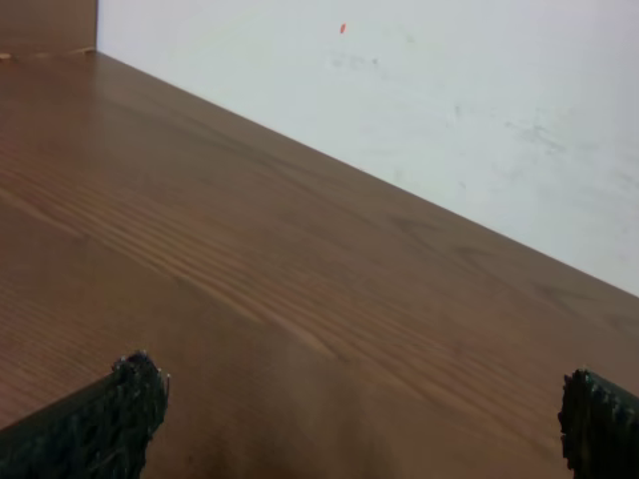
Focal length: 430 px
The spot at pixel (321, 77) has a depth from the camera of 56.4 centimetres.
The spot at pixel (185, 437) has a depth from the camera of 24.3 centimetres.
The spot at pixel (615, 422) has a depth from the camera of 7.3 centimetres.
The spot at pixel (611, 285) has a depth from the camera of 55.8 centimetres.
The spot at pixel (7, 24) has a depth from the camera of 53.9 centimetres.
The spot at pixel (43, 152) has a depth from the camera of 41.5 centimetres.
